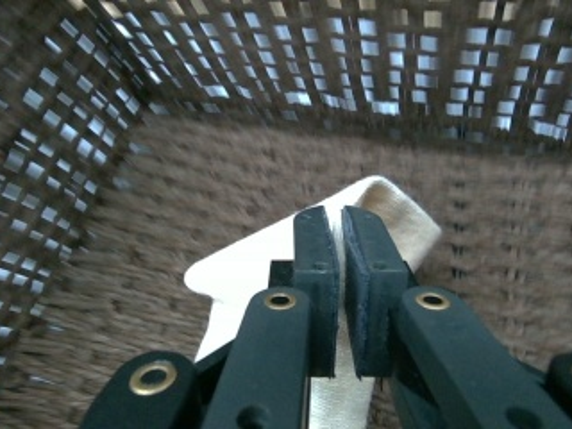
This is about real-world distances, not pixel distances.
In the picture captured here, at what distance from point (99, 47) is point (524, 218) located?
0.719 feet

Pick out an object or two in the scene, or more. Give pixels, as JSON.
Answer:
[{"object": "pale sock", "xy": [247, 263]}]

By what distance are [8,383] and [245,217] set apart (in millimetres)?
128

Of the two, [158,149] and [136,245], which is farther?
[158,149]

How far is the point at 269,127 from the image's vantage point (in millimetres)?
218

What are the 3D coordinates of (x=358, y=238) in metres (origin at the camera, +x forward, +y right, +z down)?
(0.091, 0.017, 0.006)

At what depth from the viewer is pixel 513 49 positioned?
149mm

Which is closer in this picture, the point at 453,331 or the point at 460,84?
the point at 453,331

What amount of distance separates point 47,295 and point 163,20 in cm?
14.3

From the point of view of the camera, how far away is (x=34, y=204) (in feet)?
0.570

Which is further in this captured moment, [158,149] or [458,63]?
[158,149]

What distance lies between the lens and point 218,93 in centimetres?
23.0

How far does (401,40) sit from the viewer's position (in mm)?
162

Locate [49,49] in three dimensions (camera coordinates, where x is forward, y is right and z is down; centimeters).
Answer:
(17.0, -10.2, -7.2)

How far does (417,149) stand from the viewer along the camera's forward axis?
19.5 centimetres

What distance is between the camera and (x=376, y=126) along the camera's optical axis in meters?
0.206

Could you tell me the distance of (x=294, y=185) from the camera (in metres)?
0.199

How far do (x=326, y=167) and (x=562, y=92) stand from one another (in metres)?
0.109
